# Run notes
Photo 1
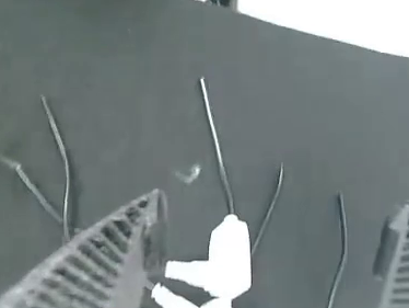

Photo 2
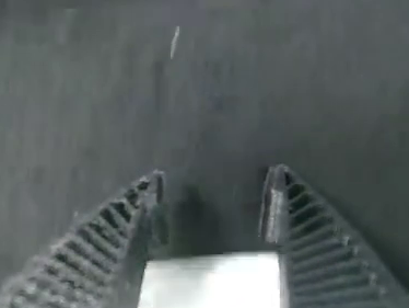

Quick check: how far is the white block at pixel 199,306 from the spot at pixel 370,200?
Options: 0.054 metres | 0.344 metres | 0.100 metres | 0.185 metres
0.054 metres
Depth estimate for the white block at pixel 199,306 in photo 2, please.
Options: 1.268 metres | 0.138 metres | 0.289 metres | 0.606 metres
0.138 metres
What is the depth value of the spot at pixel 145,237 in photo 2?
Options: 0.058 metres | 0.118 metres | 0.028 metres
0.118 metres
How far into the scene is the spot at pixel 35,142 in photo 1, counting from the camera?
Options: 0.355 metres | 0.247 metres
0.355 metres
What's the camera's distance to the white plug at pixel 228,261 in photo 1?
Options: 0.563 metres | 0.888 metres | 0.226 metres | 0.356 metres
0.356 metres
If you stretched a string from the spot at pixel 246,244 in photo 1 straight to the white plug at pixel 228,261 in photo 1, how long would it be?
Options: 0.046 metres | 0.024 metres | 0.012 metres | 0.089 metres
0.024 metres
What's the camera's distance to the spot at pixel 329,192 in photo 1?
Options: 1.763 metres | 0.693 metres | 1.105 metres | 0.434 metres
0.434 metres
